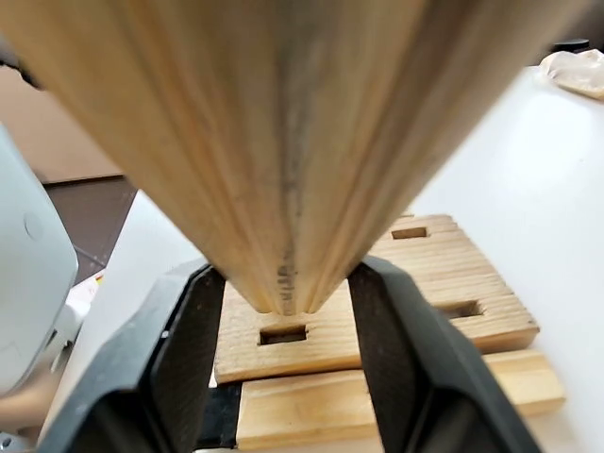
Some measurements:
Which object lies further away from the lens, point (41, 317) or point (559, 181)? point (559, 181)
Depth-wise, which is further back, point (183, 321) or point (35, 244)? point (35, 244)
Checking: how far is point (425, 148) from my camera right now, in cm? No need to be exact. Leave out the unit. 5
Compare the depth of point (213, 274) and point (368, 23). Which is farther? point (213, 274)
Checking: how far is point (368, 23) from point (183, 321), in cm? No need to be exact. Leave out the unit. 6
